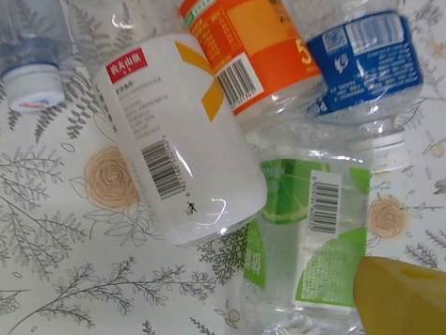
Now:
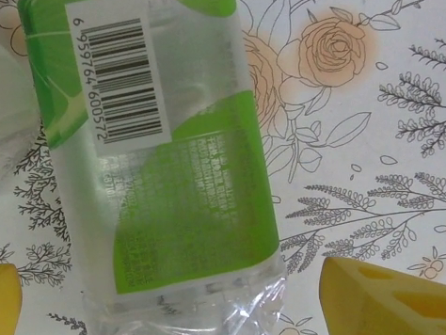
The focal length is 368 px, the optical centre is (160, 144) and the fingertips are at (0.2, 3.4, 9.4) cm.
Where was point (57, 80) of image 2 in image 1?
[298, 197]
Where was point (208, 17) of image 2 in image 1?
[362, 193]
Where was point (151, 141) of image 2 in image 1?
[329, 236]
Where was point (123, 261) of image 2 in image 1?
[302, 285]
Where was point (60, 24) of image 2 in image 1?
[306, 176]
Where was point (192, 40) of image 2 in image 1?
[354, 200]
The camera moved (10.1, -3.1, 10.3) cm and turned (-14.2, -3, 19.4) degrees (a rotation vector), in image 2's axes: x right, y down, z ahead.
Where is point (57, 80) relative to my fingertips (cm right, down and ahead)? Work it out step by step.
Same point in image 1: (298, 197)
Lens distortion: small
Corrected for the turn = (298, 197) rotated by (14.2, 3, -19.4) degrees = (316, 53)
Disparity in x = 316 − 57 = 259 px
Pixels from centre = 316 − 160 = 156 px
Depth = (focal length × move right − pixels from centre × move ahead) ÷ disparity = (368 × 10.1 − 156 × 10.3) ÷ 259 = (3716.8 − 1606.8) ÷ 259 = 2110 ÷ 259 = 8.1 cm
Right of the camera = (x − centre x) × depth ÷ focal length = (57 − 160) × 8.1 ÷ 368 = -2.3 cm
Down from the camera = (y − centre y) × depth ÷ focal length = (80 − 144) × 8.1 ÷ 368 = -1.4 cm
From the fingertips = (right, down, depth) − fingertips = (-2.3, -1.4, 8.1) − (0.2, 3.4, 9.4) = (-2.5, -4.8, -1.3) cm
Between the fingers? no
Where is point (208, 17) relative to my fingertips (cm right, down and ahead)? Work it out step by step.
Same point in image 1: (362, 193)
Lens distortion: small
Corrected for the turn = (362, 193) rotated by (14.2, 3, -19.4) degrees = (382, 26)
Disparity in x = 382 − 208 = 174 px
Pixels from centre = 382 − 160 = 222 px
Depth = (focal length × move right − pixels from centre × move ahead) ÷ disparity = (368 × 10.1 − 222 × 10.3) ÷ 174 = (3716.8 − 2286.6) ÷ 174 = 1430.2 ÷ 174 = 8.2 cm
Right of the camera = (x − centre x) × depth ÷ focal length = (208 − 160) × 8.2 ÷ 368 = 1.1 cm
Down from the camera = (y − centre y) × depth ÷ focal length = (17 − 144) × 8.2 ÷ 368 = -2.8 cm
From the fingertips = (right, down, depth) − fingertips = (1.1, -2.8, 8.2) − (0.2, 3.4, 9.4) = (0.9, -6.2, -1.2) cm
Between the fingers? no
